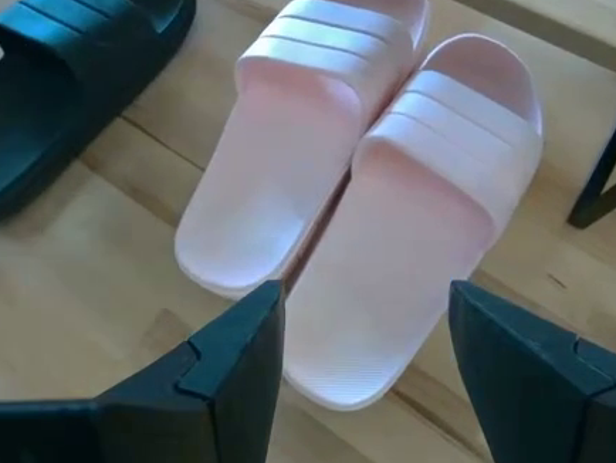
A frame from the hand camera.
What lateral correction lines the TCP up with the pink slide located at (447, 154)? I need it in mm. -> It comes to 50mm right.
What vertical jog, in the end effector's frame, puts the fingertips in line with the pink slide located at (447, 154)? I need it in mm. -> 3mm up relative to the gripper axis.
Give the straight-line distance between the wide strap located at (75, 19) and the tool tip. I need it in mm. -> About 306mm straight-line.
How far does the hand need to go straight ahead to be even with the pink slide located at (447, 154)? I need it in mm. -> Estimated 150mm.
